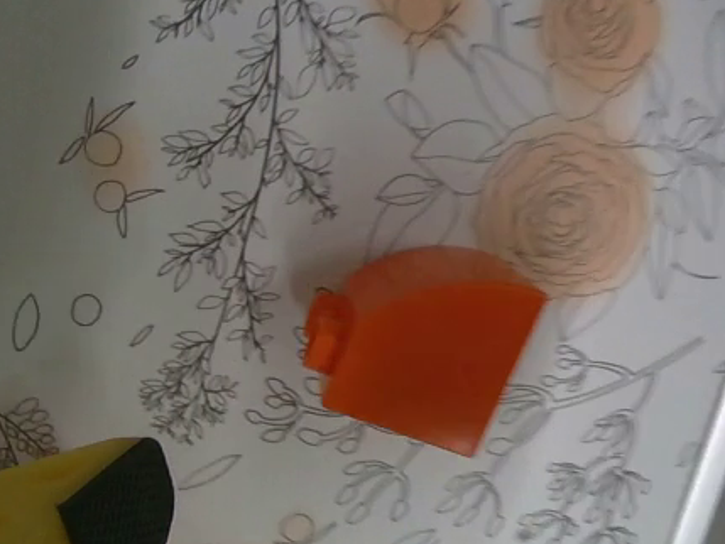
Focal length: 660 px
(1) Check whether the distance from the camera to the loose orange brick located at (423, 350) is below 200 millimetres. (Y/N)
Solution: Y
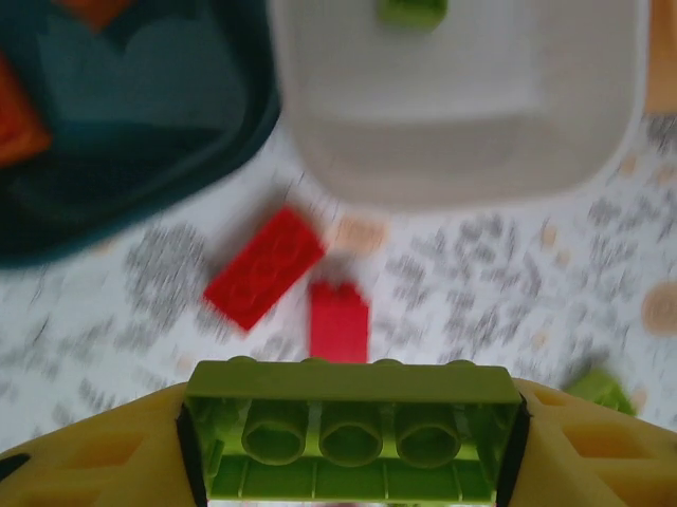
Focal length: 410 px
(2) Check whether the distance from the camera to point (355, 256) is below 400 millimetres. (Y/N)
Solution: Y
